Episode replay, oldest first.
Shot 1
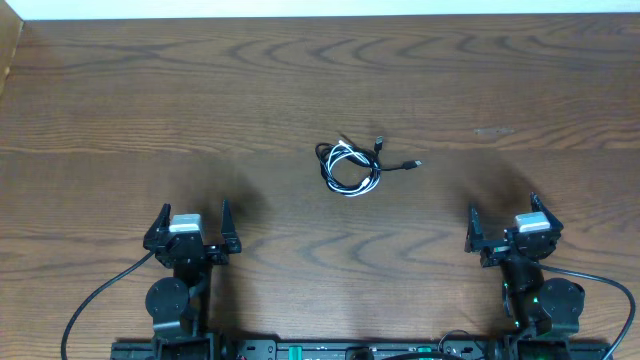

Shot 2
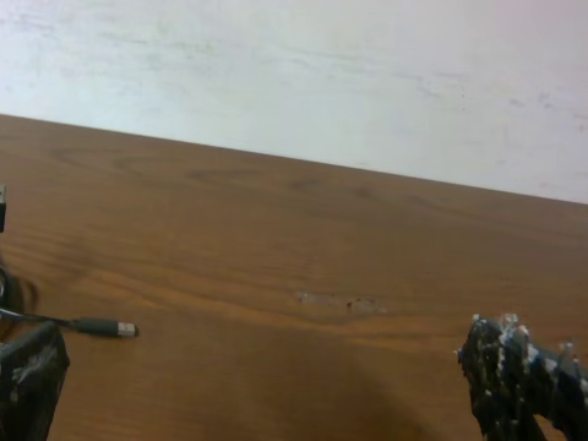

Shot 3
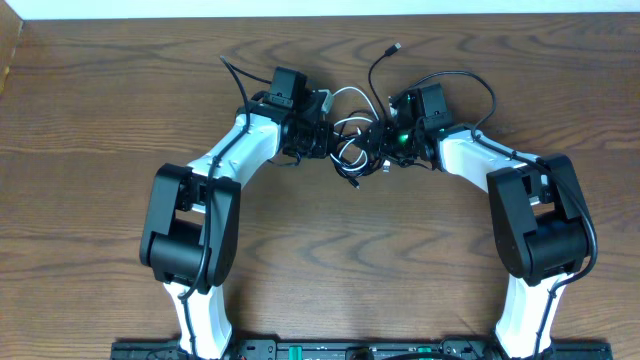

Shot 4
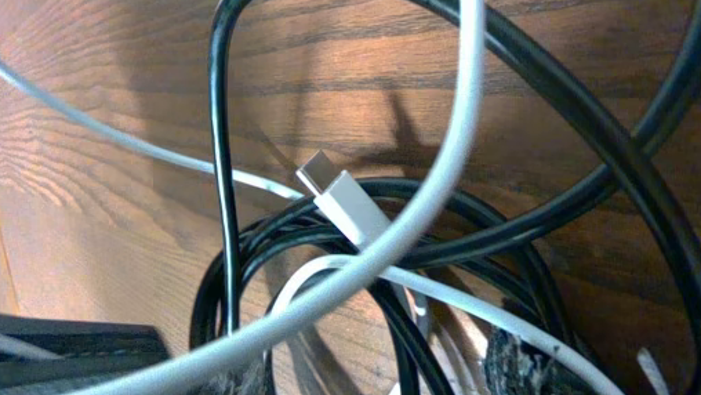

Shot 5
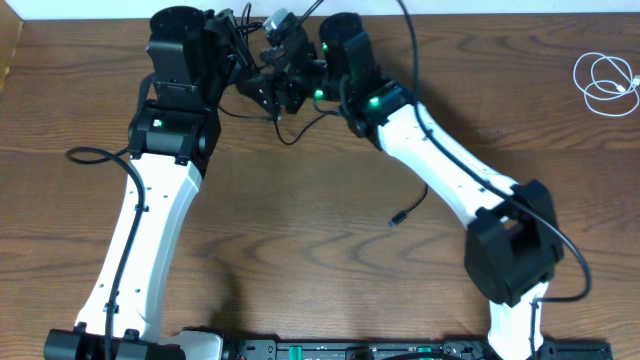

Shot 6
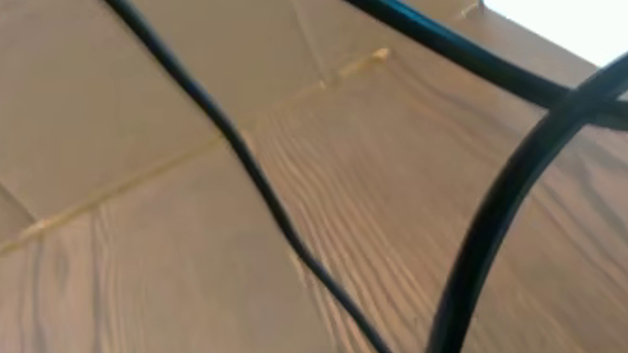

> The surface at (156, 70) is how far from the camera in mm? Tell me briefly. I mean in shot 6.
Approximately 712 mm.
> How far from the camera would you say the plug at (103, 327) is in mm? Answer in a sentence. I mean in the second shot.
The depth is 288 mm.
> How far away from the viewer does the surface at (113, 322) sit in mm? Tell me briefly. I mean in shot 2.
Estimated at 292 mm.
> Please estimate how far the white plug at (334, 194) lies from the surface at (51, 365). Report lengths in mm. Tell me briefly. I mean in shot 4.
roughly 87 mm
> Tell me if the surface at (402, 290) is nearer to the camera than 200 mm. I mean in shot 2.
No.
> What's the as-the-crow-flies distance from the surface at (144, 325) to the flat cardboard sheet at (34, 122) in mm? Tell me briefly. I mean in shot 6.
Somewhere around 289 mm.
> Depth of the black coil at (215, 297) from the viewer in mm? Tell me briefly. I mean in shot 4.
Looks like 147 mm.
